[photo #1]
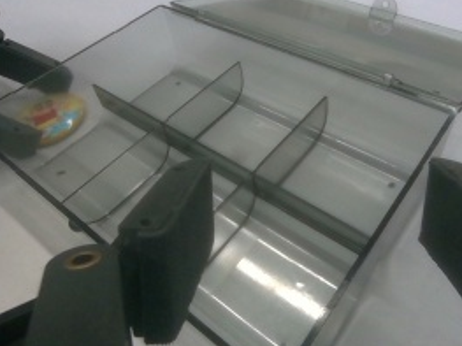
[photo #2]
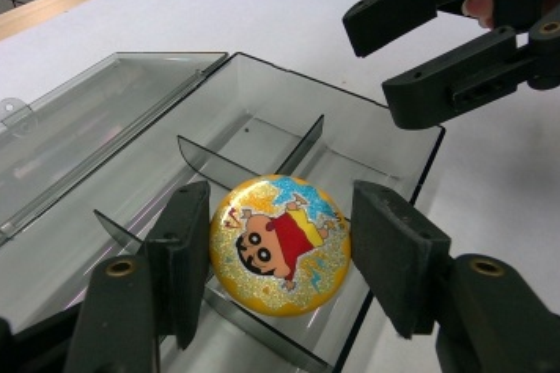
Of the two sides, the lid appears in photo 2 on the left.
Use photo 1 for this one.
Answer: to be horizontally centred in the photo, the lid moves left.
